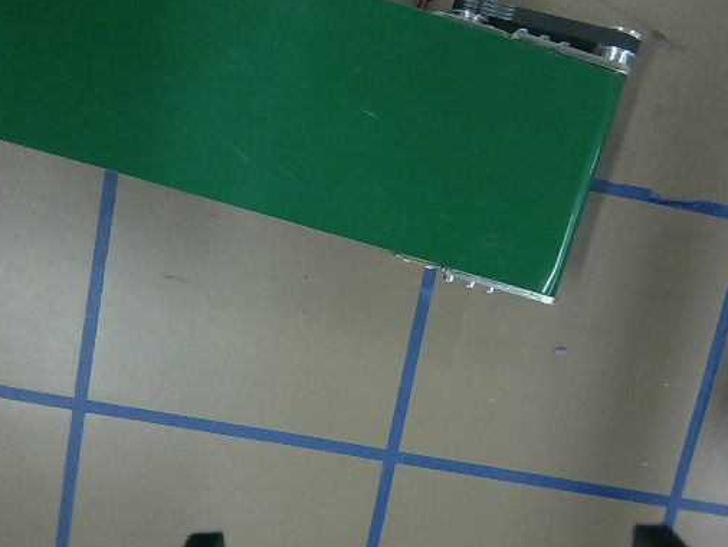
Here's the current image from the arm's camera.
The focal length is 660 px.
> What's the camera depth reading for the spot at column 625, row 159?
502mm
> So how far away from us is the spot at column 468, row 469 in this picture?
531mm
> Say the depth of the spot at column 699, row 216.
509mm
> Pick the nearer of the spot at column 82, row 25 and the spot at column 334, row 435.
the spot at column 82, row 25
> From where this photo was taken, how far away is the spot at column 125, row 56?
419mm
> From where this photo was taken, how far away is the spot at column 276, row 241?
501mm
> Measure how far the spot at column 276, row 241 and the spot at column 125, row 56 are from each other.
160mm
